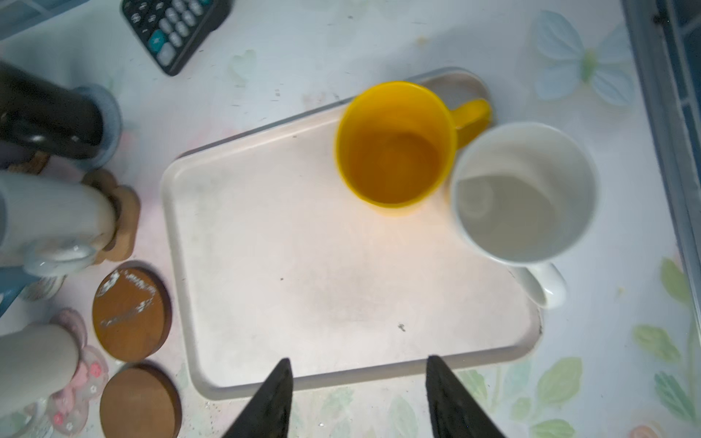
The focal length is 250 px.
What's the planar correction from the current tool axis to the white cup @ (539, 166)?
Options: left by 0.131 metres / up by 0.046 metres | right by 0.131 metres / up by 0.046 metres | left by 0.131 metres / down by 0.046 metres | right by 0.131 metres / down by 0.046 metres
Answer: right by 0.131 metres / up by 0.046 metres
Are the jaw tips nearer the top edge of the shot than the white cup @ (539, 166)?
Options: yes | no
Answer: no
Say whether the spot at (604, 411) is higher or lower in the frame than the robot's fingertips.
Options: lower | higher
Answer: lower
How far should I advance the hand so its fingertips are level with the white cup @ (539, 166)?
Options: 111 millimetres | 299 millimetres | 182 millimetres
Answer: 111 millimetres
